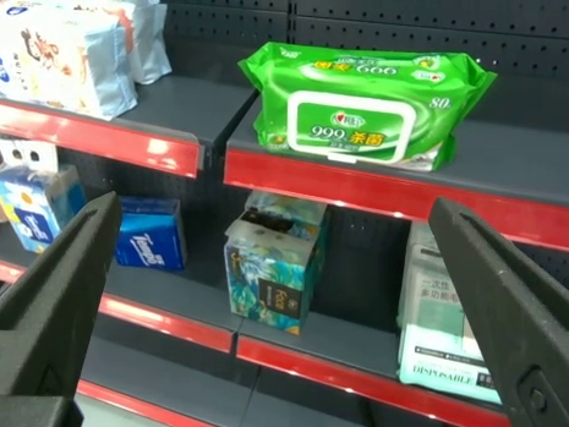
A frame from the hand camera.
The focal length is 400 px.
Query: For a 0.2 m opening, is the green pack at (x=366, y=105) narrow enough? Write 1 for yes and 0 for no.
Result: 1
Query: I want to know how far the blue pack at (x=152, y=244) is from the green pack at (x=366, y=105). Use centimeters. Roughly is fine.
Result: About 60 cm.
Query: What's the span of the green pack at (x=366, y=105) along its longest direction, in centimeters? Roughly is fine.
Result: About 19 cm.
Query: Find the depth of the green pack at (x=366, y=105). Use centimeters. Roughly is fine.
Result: About 38 cm.
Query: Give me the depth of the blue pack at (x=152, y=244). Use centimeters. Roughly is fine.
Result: About 86 cm.
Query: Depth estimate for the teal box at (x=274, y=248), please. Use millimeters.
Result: About 654 mm.
